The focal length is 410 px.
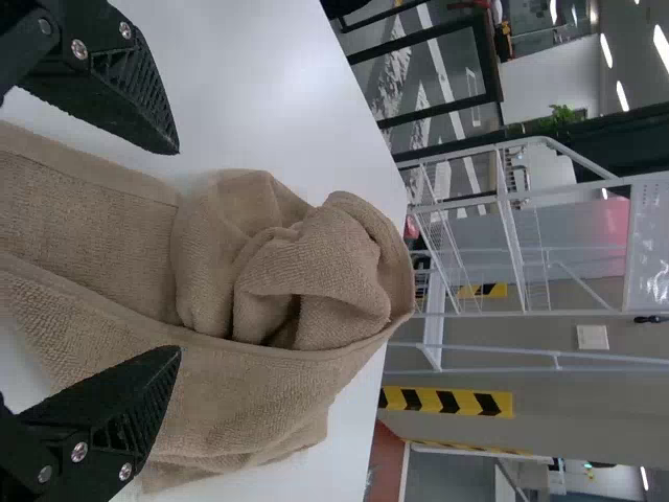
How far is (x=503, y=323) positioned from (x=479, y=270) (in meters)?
0.320

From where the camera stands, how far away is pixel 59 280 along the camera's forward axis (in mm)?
220

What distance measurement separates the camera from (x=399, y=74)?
373.3 cm

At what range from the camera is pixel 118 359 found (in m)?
0.247

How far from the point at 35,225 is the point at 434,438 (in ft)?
9.019

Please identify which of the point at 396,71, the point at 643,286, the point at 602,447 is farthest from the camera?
the point at 396,71

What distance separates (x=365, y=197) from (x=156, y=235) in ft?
1.266

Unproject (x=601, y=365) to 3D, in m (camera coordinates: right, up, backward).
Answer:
(1.173, -0.525, -1.826)

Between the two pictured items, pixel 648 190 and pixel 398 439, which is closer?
pixel 648 190

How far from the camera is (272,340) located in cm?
29.6

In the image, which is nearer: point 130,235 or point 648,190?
point 130,235

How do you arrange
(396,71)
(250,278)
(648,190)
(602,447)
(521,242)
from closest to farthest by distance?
(250,278) < (648,190) < (602,447) < (521,242) < (396,71)

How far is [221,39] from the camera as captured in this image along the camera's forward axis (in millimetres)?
374

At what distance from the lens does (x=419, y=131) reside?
408.9 cm

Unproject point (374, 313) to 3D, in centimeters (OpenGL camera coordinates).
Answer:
(2.5, -4.5, -28.6)

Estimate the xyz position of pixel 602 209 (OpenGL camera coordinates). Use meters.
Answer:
(1.524, 0.226, -2.365)

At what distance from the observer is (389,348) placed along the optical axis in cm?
231.7

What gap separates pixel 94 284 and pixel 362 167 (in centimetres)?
44.4

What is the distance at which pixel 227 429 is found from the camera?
26.9cm

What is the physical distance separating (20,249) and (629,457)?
271.5 centimetres

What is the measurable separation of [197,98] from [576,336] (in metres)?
2.120

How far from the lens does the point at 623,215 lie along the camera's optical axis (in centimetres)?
228.5
